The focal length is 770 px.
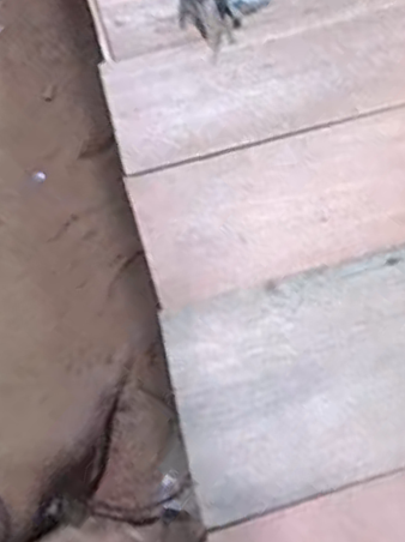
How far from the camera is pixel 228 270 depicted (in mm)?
654

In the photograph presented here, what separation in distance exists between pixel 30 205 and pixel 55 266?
138 millimetres

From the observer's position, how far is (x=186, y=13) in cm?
74.6

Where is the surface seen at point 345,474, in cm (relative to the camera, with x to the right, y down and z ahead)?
(10.7, 14.9, 59.1)

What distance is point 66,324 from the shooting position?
1.471 metres

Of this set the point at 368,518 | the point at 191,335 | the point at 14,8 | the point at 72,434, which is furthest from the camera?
the point at 14,8

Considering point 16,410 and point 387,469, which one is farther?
point 16,410

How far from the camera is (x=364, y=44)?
72.1 cm

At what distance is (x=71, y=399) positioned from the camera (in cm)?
141.2

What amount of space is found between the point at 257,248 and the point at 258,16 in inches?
9.63

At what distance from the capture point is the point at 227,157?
2.255 ft

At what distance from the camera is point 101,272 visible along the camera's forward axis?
148.6cm

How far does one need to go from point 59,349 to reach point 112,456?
228 mm

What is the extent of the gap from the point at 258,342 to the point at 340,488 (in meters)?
0.125

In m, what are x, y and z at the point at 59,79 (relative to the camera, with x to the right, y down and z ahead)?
(-0.298, -0.398, 1.594)

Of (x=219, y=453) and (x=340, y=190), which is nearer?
(x=219, y=453)

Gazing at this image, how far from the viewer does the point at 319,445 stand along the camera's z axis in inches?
23.55

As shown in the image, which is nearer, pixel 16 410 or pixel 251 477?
pixel 251 477

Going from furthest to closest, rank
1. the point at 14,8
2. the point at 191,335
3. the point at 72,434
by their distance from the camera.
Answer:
the point at 14,8
the point at 72,434
the point at 191,335

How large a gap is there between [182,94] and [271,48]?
3.84 inches

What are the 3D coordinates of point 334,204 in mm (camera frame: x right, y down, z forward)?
(115, -58, 664)

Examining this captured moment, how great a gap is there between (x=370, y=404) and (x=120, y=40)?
16.32 inches

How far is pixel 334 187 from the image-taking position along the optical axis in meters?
0.670
